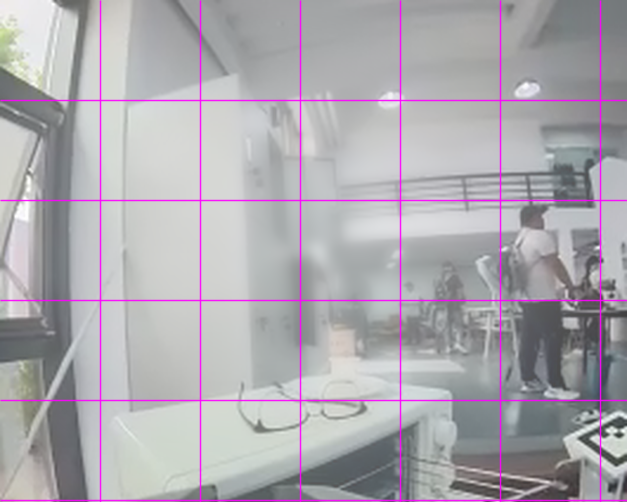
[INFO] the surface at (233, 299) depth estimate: 95.3 centimeters.
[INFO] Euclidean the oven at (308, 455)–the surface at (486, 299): 598.8 centimeters.
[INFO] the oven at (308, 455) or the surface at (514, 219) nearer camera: The oven at (308, 455).
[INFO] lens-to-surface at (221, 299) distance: 95.8 centimeters.
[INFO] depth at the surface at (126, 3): 120.7 centimeters.
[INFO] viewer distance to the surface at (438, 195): 643.8 centimeters.
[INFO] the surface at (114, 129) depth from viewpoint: 110.6 centimeters.
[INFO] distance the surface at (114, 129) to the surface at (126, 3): 59.8 centimeters.
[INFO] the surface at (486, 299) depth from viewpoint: 558.6 centimeters.
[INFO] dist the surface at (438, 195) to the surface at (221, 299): 612.2 centimeters.
